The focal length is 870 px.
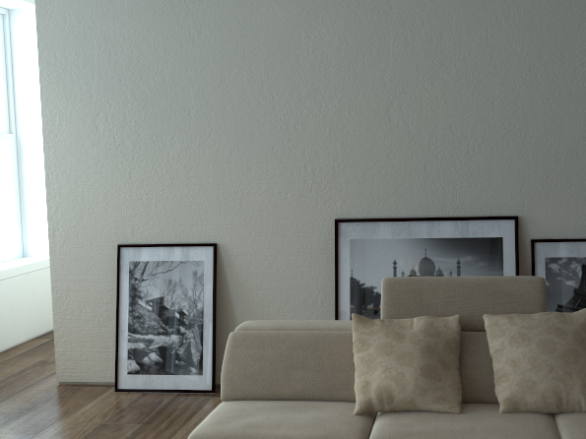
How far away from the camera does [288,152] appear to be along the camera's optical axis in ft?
19.0

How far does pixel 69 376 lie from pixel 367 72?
9.73 ft

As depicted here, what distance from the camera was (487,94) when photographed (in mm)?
5516

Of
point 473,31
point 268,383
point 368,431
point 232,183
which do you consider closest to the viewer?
point 368,431

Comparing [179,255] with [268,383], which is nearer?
[268,383]

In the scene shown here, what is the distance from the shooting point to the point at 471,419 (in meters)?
3.74

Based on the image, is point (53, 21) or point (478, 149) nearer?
point (478, 149)

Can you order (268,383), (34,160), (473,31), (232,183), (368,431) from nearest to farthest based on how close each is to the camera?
(368,431) → (268,383) → (473,31) → (232,183) → (34,160)

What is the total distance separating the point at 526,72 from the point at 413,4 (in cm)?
84

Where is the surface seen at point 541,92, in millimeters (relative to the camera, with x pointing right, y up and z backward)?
(1561, 802, -5447)

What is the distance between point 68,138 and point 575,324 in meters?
3.71

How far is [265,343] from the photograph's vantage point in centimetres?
428

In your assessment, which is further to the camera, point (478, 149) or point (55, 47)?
point (55, 47)

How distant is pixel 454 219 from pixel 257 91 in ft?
5.07

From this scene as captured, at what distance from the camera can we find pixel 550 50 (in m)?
5.42

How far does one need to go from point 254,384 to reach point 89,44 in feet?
9.61

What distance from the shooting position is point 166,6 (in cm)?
588

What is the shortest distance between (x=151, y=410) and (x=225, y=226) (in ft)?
4.27

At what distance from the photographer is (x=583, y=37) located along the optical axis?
5375mm

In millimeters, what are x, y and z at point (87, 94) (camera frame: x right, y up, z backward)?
(-1397, 853, -6028)

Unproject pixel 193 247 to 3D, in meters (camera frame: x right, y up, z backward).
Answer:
(-0.67, -0.19, -5.94)

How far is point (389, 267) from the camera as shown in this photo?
5645mm

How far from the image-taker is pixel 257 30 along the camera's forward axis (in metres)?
5.77
